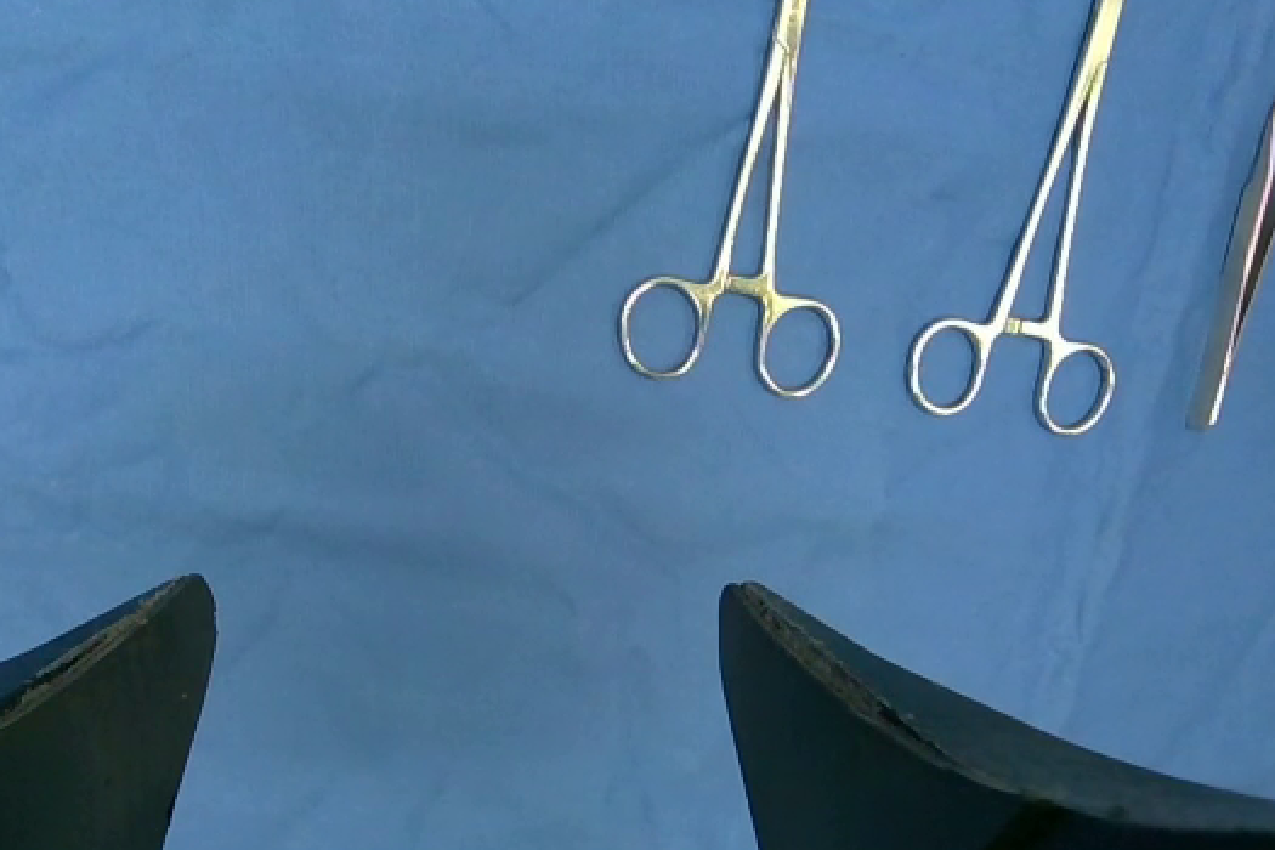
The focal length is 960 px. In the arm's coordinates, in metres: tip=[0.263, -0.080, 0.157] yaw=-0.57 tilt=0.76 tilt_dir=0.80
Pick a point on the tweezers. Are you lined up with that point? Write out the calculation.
Tweezers: at (1264, 200)
Going straight down, the gripper lands at: (403, 481)
Offset right in the picture: about 0.287 m
Offset up in the picture: about 0.090 m
Picture right, in the arm's axes = (cos(yaw), sin(yaw)) = (cos(-0.57), sin(-0.57)) = (0.842, -0.540)
Picture up, in the arm's axes = (-sin(yaw), cos(yaw)) = (0.540, 0.842)
Move = offset right * picture right + offset up * picture up = 0.287 * (0.842, -0.540) + 0.090 * (0.540, 0.842) = (0.290, -0.079) m
Target = tip + move = (0.263, -0.080) + (0.290, -0.079) = (0.553, -0.159) m
Distance to move = sqrt(0.290^2 + (-0.079)^2) = 0.301 m
Lined up (within 0.02 m)? 0.301 >= 0.02, so no
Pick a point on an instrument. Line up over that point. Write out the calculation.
Instrument: at (703, 295)
Going straight down, the gripper lands at: (403, 481)
Offset right in the picture: about 0.091 m
Offset up in the picture: about 0.056 m
Picture right, in the arm's axes = (cos(yaw), sin(yaw)) = (cos(-0.57), sin(-0.57)) = (0.842, -0.540)
Picture up, in the arm's axes = (-sin(yaw), cos(yaw)) = (0.540, 0.842)
Move = offset right * picture right + offset up * picture up = 0.091 * (0.842, -0.540) + 0.056 * (0.540, 0.842) = (0.107, -0.002) m
Target = tip + move = (0.263, -0.080) + (0.107, -0.002) = (0.370, -0.082) m
Distance to move = sqrt(0.107^2 + (-0.002)^2) = 0.107 m
Lined up before moving (within 0.02 m)? 0.107 >= 0.02, so no
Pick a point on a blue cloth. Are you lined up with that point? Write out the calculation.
Blue cloth: at (195, 234)
Going straight down, the gripper lands at: (403, 481)
Offset right in the picture: about -0.057 m
Offset up in the picture: about 0.070 m
Picture right, in the arm's axes = (cos(yaw), sin(yaw)) = (cos(-0.57), sin(-0.57)) = (0.842, -0.540)
Picture up, in the arm's axes = (-sin(yaw), cos(yaw)) = (0.540, 0.842)
Move = offset right * picture right + offset up * picture up = -0.057 * (0.842, -0.540) + 0.070 * (0.540, 0.842) = (-0.010, 0.090) m
Target = tip + move = (0.263, -0.080) + (-0.010, 0.090) = (0.253, 0.010) m
Distance to move = sqrt((-0.010)^2 + 0.090^2) = 0.091 m
Lined up (within 0.02 m)? 0.091 >= 0.02, so no
